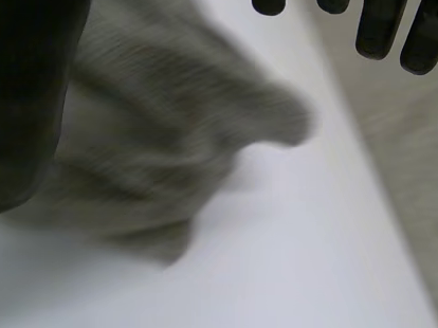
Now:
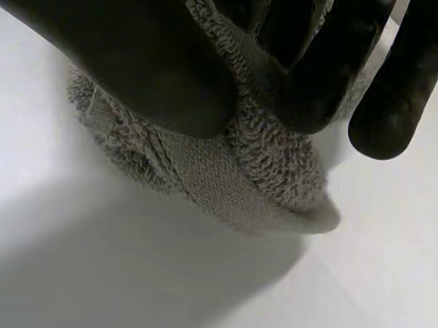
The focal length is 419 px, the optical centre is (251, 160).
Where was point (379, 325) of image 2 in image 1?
out of view
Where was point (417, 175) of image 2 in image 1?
out of view
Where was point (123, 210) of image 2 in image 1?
out of view
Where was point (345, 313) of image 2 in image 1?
out of view
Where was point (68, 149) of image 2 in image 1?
out of view
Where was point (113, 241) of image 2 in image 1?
out of view
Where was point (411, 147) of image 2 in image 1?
out of view
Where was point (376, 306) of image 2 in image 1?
out of view
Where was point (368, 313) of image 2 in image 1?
out of view
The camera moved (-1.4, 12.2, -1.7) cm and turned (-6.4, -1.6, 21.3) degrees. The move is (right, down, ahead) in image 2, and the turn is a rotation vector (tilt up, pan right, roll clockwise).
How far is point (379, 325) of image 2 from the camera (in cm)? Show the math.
In image 1: out of view, so can't triangulate
Estimated depth ≈ 23.5 cm
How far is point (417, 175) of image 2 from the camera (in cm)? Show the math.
In image 1: out of view, so can't triangulate
Estimated depth ≈ 36.4 cm
